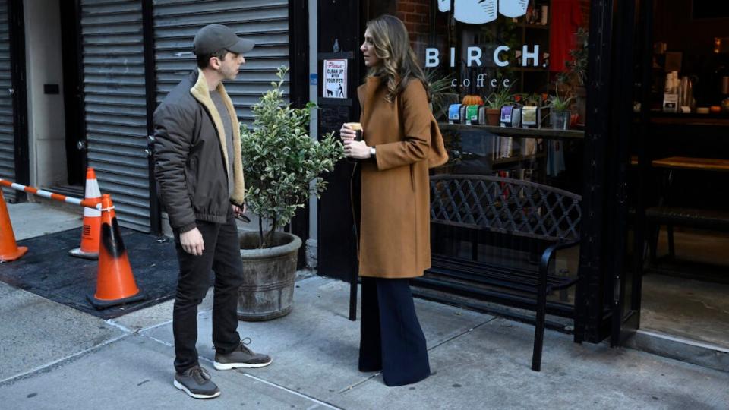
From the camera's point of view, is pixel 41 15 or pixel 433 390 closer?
pixel 433 390

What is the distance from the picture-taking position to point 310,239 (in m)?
6.55

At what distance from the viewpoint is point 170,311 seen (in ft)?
18.6

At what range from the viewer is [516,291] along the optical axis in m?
5.18

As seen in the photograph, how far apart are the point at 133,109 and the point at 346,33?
3197mm

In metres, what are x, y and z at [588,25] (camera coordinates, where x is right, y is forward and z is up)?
(1.37, 4.73, 1.10)

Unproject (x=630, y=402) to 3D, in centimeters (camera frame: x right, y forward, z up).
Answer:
(140, 409, -104)

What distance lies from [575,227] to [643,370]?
3.37 feet

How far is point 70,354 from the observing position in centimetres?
488

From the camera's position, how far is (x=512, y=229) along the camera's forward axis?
210 inches

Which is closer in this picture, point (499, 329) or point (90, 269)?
point (499, 329)

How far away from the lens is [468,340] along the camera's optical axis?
501 centimetres

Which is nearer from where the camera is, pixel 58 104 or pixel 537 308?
pixel 537 308

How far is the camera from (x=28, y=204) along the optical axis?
32.1 feet

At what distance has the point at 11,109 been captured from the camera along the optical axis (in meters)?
9.95

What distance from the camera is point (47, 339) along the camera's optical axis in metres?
5.14

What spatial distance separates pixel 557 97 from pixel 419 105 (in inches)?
64.4

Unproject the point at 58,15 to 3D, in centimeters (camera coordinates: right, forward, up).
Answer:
(-386, 978, 239)

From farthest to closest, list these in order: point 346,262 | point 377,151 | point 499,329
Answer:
point 346,262, point 499,329, point 377,151

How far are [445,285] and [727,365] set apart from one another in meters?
1.88

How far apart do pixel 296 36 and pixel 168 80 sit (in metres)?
1.97

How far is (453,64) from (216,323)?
257 centimetres

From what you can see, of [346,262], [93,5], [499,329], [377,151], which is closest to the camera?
[377,151]
